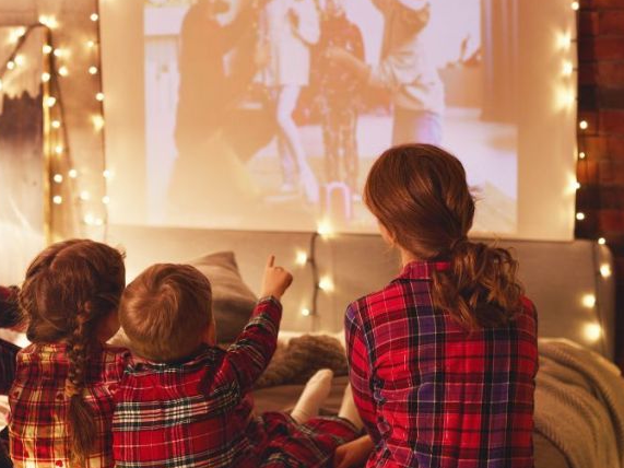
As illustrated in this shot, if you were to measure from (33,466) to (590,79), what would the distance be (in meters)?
2.45

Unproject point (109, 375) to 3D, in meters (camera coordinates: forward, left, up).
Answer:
(2.13, 0.41, -0.29)

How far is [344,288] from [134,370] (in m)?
1.92

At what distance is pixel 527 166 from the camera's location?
379cm

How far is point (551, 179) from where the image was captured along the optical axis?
377cm

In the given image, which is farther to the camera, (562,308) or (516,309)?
(562,308)

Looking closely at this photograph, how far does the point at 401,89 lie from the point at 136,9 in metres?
1.12

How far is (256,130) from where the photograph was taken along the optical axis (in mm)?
4095

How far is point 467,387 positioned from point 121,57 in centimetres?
274

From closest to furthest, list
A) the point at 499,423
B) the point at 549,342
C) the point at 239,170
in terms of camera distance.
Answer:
1. the point at 499,423
2. the point at 549,342
3. the point at 239,170

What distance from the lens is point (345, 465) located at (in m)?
2.47

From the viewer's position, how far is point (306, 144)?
4.04m

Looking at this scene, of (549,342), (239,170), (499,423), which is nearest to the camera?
(499,423)

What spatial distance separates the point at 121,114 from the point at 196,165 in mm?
379

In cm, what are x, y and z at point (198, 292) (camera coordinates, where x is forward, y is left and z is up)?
(205, 22, -11)

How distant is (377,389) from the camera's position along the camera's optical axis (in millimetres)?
2016

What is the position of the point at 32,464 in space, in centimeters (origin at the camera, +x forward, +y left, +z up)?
(214, 57, -47)

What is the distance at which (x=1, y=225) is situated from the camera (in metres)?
4.26

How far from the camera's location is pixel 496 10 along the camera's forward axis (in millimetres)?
3764

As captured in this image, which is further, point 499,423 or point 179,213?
point 179,213

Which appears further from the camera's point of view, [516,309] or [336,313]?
[336,313]

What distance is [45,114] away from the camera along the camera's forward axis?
14.0 ft

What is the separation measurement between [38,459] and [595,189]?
7.74ft
